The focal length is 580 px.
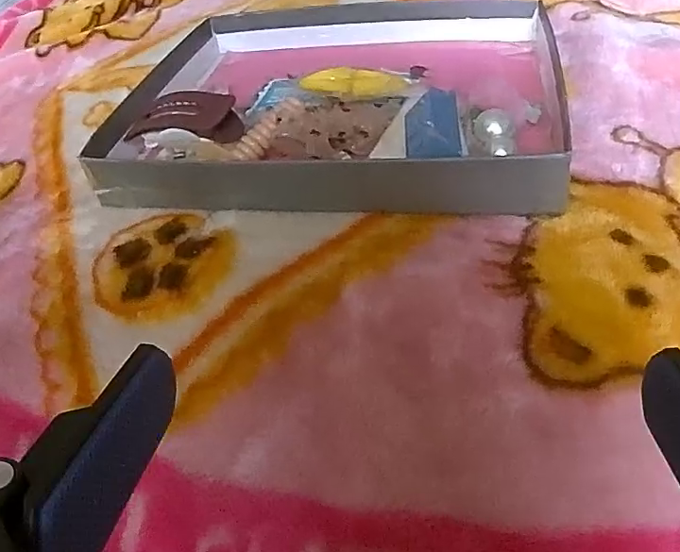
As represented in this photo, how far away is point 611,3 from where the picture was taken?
1.457 feet

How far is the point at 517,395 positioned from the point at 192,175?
0.22 metres

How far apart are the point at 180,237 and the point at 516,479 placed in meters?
0.23

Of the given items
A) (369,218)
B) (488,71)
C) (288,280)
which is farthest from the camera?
(488,71)

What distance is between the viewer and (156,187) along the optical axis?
349 millimetres

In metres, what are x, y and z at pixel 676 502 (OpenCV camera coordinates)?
(0.117, 0.087, 0.173)

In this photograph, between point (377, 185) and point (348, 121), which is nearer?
point (377, 185)

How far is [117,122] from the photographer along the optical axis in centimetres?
39.2

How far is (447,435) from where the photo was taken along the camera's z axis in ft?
0.71

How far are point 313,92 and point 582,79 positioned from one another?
0.19m

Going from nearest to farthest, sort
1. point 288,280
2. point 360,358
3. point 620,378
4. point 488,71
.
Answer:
point 620,378
point 360,358
point 288,280
point 488,71

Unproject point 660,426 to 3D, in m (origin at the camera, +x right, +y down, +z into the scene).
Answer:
(0.060, 0.031, 0.096)

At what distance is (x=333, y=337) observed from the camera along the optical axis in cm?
26.3

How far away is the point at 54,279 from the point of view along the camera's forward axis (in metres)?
0.32

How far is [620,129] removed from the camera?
328 mm

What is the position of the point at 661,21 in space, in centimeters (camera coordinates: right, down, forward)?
(29.2, -22.8, 43.3)

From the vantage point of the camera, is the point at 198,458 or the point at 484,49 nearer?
the point at 198,458

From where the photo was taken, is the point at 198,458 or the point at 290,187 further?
the point at 290,187

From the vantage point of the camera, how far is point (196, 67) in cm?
48.0

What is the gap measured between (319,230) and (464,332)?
0.352 feet

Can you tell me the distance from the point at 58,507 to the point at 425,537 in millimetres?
148

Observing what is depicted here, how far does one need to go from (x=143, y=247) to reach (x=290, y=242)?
9.2 cm

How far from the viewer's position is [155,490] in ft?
0.73
